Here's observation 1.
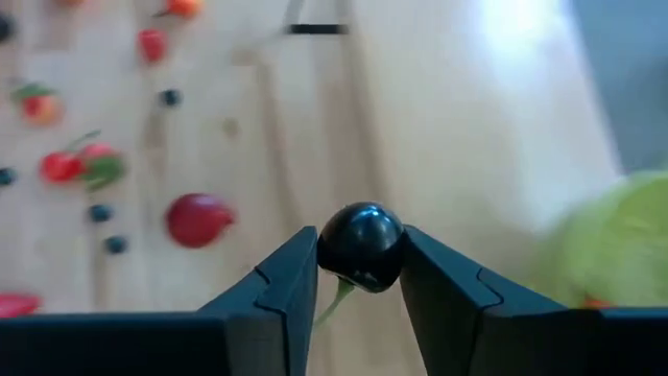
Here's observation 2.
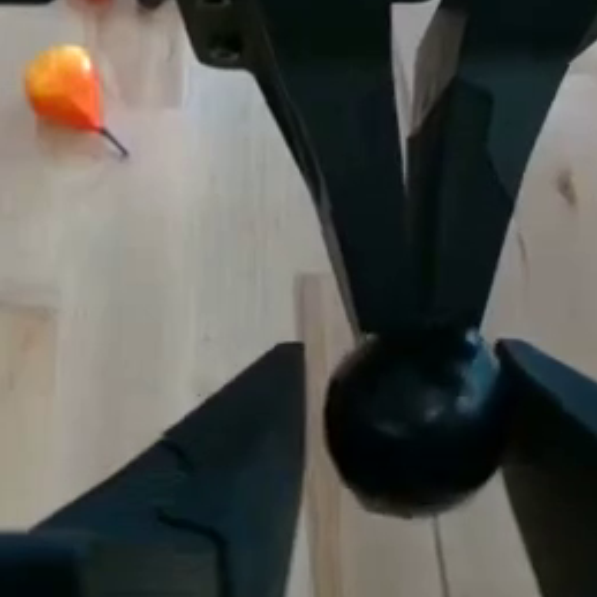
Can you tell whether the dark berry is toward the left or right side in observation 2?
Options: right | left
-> right
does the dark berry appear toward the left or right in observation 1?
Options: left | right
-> left
